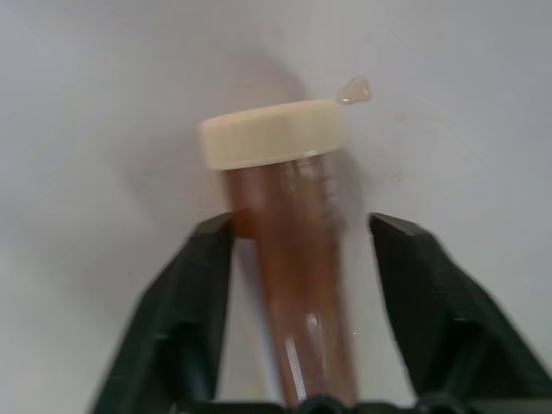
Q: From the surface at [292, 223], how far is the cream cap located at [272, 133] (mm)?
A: 25
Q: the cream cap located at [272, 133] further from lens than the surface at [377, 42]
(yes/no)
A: No.
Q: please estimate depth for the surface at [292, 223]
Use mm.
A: 91
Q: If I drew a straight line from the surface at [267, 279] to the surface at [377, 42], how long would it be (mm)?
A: 78
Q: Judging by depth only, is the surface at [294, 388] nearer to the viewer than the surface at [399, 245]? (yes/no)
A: No.
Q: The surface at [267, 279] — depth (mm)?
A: 96
